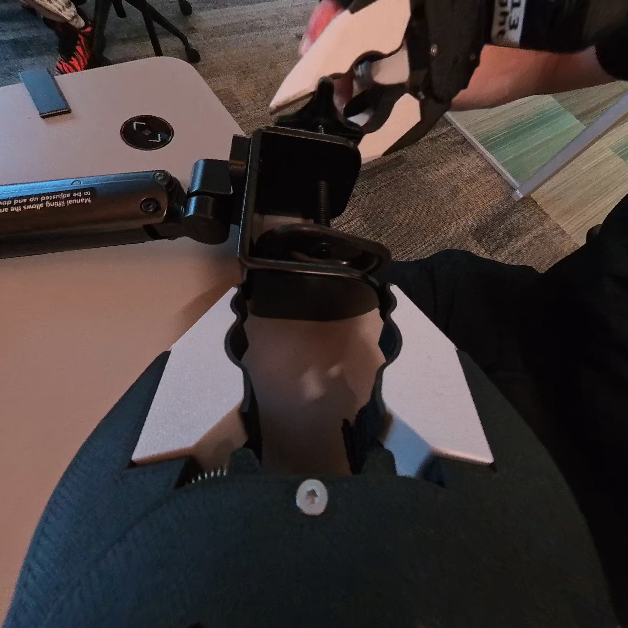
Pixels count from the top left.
Input: Quick one: the white table at (x=85, y=323) nearer the lens than the round black disc at (x=147, y=132)?
Output: yes
Input: What distance separates the spot at (x=530, y=122) from the camera? Reply in plain English.
Output: Estimated at 157.8 cm.
Input: What distance separates the round black disc at (x=147, y=132) from the white table at (x=85, y=323)? Reply in plain English.
Output: Estimated: 14.6 cm.
Input: What distance separates the spot at (x=28, y=619) from the camera? Reply in plain English.
Output: Around 3.9 cm.
Input: What's the distance to the clamp screw at (x=323, y=203) from the camera position? Reply in plain English.
Output: I'd estimate 15.5 cm.
Input: Which is farther out, the black C-clamp at (x=299, y=176) or the black strip at (x=43, y=95)? Reply in plain English.
Output: The black strip, by depth.
